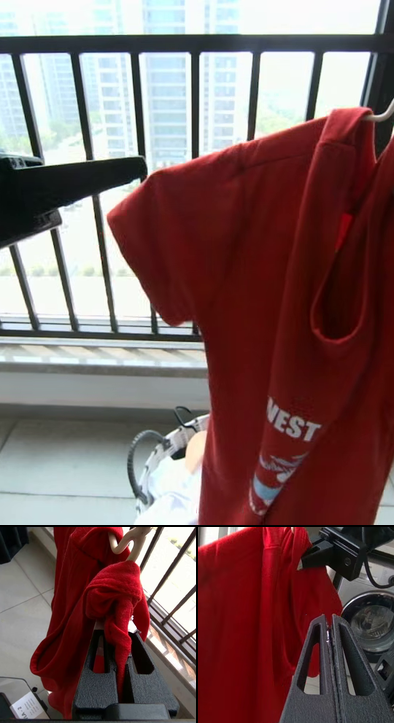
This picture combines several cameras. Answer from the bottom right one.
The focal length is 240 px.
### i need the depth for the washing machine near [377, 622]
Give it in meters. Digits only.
1.530

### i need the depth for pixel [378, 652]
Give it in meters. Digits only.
1.500

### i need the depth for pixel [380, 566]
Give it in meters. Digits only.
1.355

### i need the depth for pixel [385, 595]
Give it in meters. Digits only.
1.370

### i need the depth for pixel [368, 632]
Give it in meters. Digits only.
1.570

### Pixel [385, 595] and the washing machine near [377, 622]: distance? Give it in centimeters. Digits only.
22.0

